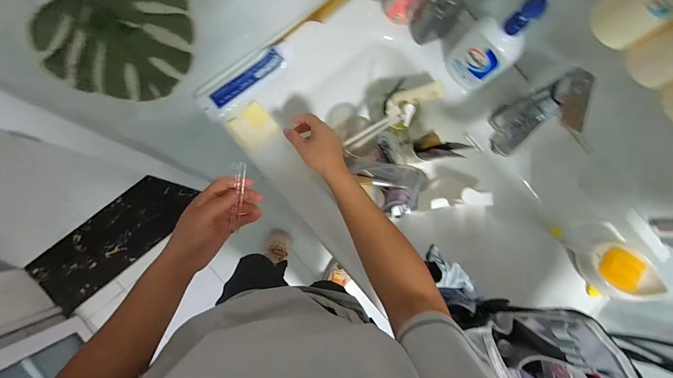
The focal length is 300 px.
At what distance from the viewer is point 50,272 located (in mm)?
1179

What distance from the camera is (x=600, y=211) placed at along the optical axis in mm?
605

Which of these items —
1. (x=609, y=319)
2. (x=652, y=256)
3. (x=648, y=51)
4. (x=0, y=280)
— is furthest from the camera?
(x=0, y=280)

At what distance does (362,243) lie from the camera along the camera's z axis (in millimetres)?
397

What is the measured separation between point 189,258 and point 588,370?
1.799 feet

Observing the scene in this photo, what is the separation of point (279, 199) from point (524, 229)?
898 millimetres

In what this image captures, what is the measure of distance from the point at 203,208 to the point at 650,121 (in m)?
0.619

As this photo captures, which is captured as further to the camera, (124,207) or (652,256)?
(124,207)

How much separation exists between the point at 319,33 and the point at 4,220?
4.658 ft

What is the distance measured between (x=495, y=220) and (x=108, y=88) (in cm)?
70.2

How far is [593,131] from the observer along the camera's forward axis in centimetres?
51.3

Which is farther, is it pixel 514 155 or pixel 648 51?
pixel 514 155

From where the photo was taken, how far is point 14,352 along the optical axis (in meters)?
1.004

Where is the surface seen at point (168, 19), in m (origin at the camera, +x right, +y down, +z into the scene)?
(-0.188, -0.191, 0.340)

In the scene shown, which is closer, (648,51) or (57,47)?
(57,47)

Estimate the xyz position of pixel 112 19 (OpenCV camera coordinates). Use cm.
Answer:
(-22.0, -16.6, 29.8)

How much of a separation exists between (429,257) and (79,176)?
144.7 centimetres

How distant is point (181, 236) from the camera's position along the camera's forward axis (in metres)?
0.345

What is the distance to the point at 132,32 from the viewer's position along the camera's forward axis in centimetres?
32.6

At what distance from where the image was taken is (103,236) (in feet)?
4.025

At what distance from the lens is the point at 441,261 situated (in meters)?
0.560

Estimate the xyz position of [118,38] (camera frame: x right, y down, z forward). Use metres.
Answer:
(-0.229, -0.158, 0.318)

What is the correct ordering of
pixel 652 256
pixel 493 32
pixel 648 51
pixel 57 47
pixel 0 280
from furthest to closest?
1. pixel 0 280
2. pixel 652 256
3. pixel 493 32
4. pixel 648 51
5. pixel 57 47
